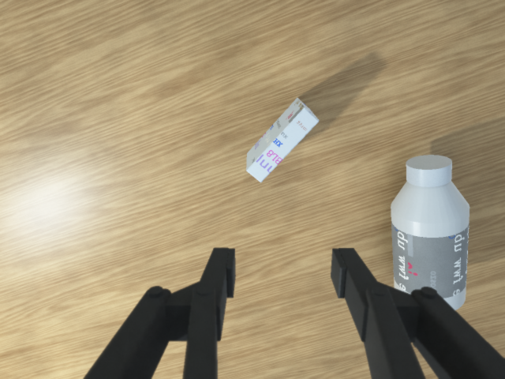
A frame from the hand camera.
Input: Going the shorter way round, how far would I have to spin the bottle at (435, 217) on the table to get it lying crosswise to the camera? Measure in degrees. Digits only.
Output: 80
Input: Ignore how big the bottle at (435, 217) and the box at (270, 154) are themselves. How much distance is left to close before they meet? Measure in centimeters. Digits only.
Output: 8
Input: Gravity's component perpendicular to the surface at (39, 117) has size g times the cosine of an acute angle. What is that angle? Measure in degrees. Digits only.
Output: 0
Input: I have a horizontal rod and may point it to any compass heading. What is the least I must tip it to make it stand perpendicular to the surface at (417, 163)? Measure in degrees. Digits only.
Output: 0
